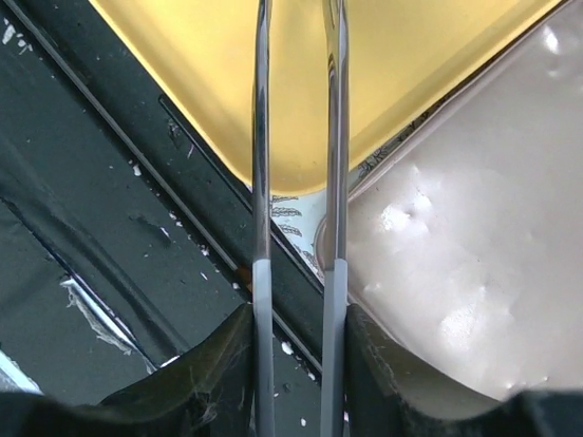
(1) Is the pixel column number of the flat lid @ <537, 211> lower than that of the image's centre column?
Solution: no
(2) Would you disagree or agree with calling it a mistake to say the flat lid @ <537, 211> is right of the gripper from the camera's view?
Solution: disagree
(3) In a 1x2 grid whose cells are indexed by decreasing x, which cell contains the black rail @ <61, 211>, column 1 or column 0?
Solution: column 1
